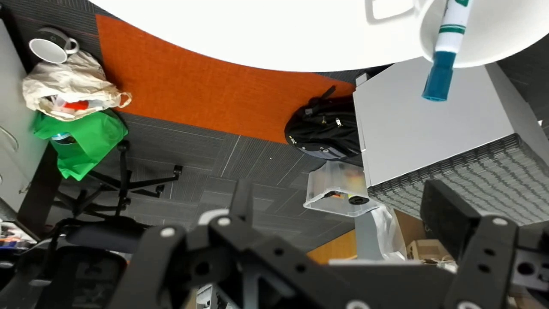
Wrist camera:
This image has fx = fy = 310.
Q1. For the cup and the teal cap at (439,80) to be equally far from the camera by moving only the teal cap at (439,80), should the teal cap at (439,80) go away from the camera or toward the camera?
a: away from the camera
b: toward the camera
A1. a: away from the camera

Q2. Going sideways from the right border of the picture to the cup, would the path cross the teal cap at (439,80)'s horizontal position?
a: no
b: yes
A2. b: yes

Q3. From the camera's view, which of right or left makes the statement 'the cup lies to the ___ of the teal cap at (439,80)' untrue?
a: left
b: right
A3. b: right

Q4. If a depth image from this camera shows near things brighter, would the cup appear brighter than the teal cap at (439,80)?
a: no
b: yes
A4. a: no

